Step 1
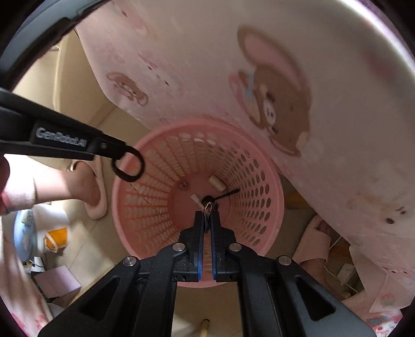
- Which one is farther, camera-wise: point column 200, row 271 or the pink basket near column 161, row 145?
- the pink basket near column 161, row 145
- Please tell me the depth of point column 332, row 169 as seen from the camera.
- 6.9 cm
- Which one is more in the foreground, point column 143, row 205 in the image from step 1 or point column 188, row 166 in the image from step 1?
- point column 143, row 205 in the image from step 1
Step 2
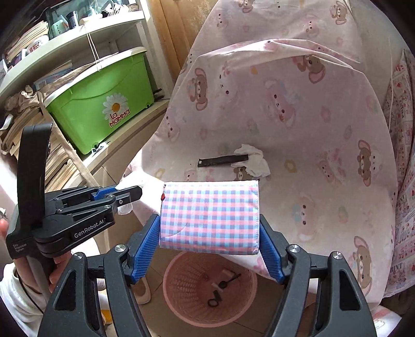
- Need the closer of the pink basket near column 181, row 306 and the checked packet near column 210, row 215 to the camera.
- the checked packet
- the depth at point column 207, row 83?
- 29.7 cm
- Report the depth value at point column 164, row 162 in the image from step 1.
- 29.6 cm
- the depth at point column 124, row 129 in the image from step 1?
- 45.5 cm
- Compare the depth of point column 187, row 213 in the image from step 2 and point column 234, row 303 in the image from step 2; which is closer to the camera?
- point column 187, row 213 in the image from step 2
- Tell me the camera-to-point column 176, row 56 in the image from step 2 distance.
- 62.7 cm
